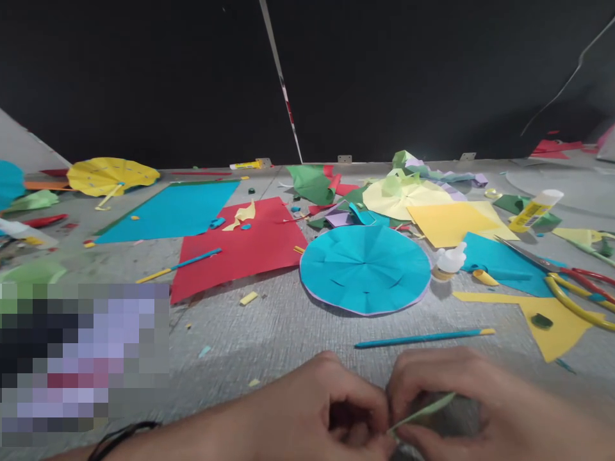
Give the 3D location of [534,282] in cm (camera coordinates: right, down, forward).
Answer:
(32.5, 10.0, 24.6)

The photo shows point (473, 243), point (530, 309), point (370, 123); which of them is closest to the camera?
point (530, 309)

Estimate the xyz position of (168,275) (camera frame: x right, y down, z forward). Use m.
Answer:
(-0.215, 0.094, 0.379)

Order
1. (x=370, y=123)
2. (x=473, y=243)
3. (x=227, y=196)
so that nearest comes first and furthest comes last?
(x=473, y=243), (x=227, y=196), (x=370, y=123)

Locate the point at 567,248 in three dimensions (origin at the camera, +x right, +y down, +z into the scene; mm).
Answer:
(448, 42, 285)

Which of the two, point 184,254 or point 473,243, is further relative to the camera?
point 184,254

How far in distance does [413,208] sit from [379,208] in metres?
0.07

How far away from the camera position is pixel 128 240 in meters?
0.49

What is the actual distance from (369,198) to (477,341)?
384 mm

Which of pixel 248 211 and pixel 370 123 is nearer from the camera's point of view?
pixel 248 211

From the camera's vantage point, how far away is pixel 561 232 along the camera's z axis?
31.0cm

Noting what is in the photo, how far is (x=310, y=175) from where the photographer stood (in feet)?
1.91

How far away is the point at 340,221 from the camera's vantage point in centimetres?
40.9

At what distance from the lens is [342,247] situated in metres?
0.34

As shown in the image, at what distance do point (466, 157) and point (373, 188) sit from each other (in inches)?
18.38

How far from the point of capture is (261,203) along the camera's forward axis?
1.771 feet

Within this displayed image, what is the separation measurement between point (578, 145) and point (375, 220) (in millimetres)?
1144

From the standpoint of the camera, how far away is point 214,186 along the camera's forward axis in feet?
2.21

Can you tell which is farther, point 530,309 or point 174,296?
point 174,296

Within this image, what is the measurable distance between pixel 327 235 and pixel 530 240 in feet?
1.22

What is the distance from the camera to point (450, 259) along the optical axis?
0.764 ft

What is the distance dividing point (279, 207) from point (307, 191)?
0.10m

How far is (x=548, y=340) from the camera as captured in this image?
19.2cm
